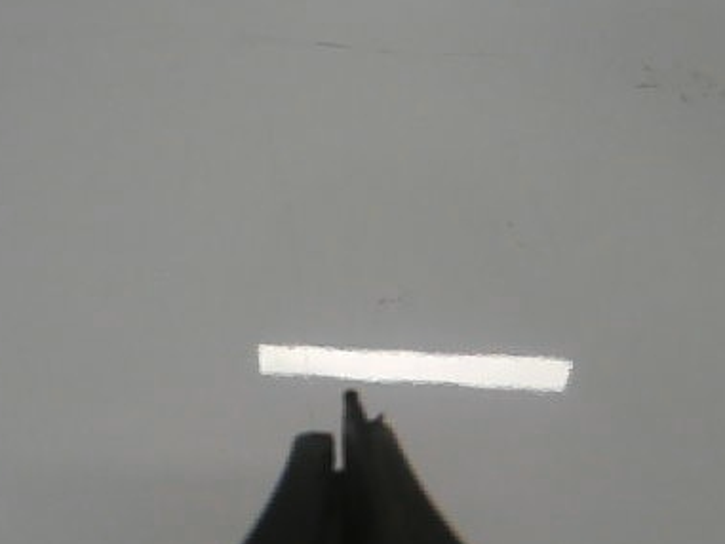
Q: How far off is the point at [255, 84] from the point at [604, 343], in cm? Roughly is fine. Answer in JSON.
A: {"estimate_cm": 16}
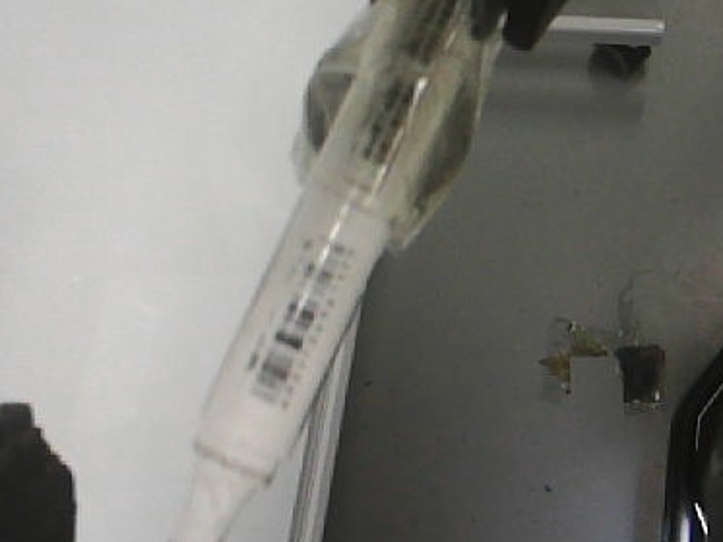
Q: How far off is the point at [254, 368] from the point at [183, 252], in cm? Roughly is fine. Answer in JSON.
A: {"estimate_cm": 26}
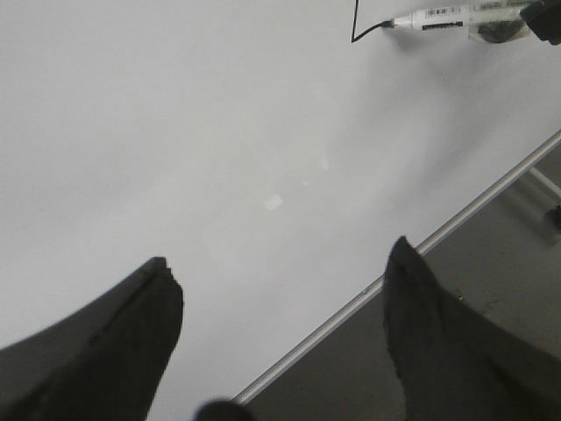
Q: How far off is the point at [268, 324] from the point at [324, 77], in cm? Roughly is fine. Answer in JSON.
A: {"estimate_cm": 23}
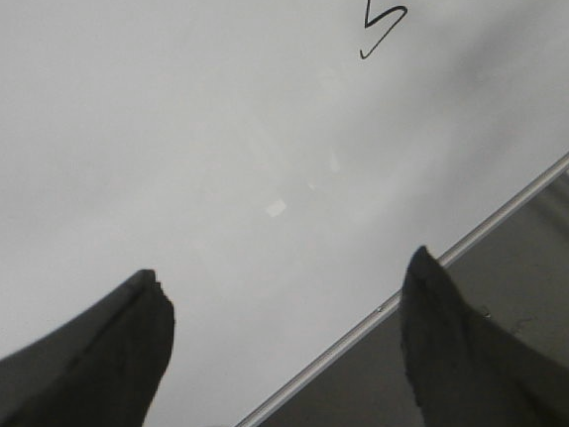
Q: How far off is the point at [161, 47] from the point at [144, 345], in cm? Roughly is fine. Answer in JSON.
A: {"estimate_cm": 21}
